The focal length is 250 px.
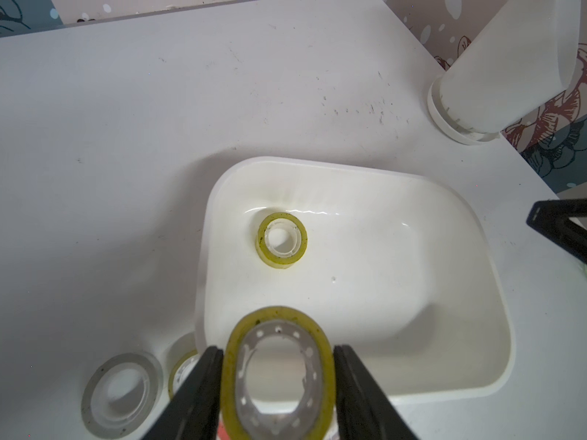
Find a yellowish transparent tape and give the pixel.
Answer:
[233,381]

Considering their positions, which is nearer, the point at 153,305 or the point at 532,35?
the point at 153,305

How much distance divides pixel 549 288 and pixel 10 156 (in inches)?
23.63

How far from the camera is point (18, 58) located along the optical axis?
0.243 meters

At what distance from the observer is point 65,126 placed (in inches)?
9.14

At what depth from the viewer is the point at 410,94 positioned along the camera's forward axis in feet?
1.286

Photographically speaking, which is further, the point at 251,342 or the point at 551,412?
the point at 551,412

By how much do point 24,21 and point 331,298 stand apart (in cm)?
47.0

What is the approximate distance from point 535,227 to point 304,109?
25.3 cm

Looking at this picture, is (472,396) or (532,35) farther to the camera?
(532,35)

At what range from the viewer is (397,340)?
0.246 metres

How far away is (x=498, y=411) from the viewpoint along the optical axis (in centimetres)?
25.2

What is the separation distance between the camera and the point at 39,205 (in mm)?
203

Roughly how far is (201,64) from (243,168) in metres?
0.200

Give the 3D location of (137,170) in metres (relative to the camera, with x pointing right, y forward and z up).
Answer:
(-0.156, 0.236, 0.046)

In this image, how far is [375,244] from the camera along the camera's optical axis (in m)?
0.276

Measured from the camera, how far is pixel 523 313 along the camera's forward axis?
0.988ft

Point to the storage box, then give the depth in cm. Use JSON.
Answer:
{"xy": [370, 274], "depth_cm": 26.2}

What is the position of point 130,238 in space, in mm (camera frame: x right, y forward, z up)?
(-146, 213, -16)
